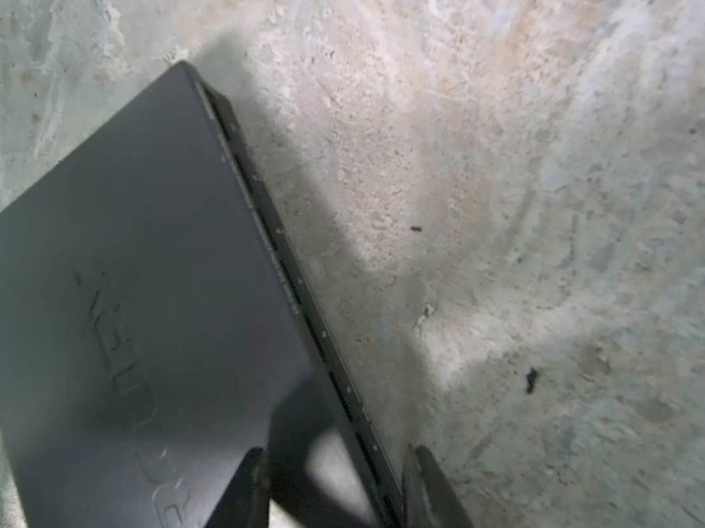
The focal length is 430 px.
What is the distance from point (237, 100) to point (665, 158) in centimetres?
10.8

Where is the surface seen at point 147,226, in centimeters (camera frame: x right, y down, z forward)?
(-5.4, -0.9, 11.1)

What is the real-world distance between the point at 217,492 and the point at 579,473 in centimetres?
8.0

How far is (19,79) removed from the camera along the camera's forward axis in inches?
6.64

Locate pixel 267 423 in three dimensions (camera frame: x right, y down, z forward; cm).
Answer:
(-1.9, 3.2, 9.8)

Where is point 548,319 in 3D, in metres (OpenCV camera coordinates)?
(0.043, 0.011, 0.100)

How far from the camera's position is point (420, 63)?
0.106 metres

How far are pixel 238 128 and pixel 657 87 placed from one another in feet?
0.341

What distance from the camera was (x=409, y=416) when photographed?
0.115 m

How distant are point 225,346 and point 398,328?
0.043 m

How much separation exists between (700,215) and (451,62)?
0.195 ft

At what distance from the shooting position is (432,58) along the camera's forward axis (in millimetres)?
105

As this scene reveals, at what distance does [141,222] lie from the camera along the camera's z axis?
11.2 centimetres

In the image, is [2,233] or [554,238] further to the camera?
[2,233]

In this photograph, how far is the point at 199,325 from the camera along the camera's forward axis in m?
0.105

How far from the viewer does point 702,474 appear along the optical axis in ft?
0.302

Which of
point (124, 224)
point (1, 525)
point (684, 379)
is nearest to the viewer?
point (684, 379)

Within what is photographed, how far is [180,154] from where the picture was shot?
0.107 metres

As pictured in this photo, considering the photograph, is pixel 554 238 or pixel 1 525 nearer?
pixel 554 238

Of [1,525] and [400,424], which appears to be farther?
[1,525]

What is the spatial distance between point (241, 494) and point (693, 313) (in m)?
0.092

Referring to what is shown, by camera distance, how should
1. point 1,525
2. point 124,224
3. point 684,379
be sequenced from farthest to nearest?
point 1,525
point 124,224
point 684,379

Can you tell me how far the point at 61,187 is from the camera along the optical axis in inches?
4.85
